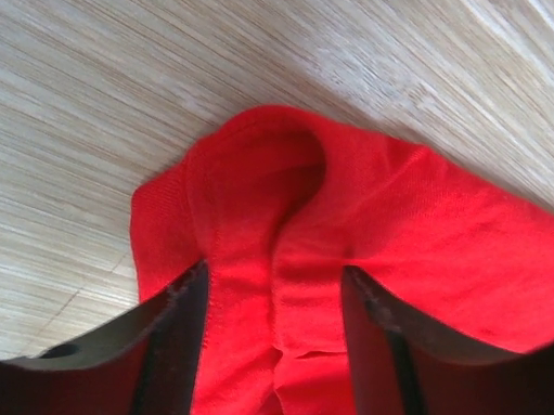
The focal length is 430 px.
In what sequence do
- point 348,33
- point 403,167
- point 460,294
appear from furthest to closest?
point 460,294
point 403,167
point 348,33

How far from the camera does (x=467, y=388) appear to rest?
48 mm

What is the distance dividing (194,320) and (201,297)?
0.011 m

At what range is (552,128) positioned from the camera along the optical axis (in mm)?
143

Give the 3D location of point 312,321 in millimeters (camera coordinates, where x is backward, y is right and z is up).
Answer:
(-168, 14, -45)

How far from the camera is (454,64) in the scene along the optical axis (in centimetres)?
12.2

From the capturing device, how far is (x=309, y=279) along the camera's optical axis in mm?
154

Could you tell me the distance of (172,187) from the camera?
0.126m

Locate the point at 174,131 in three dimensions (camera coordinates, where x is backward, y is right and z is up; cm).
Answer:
(-12.0, -2.9, 2.1)

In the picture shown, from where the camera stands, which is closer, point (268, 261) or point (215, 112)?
point (215, 112)

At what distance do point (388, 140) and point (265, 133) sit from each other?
0.127 ft

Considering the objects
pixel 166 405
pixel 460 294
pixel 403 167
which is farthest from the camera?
pixel 460 294

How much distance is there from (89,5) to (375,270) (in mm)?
123

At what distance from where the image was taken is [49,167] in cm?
12.1

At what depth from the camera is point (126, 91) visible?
0.111 meters

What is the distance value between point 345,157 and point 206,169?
4.0 cm

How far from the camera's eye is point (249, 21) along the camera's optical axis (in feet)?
0.347

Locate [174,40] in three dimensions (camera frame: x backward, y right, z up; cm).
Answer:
(-10.6, -2.5, 4.1)

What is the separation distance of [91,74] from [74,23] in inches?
0.48

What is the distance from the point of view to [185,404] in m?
0.102

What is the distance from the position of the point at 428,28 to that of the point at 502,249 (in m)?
0.096

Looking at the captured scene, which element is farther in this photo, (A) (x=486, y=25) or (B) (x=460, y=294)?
(B) (x=460, y=294)

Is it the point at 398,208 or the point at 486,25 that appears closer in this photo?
the point at 486,25
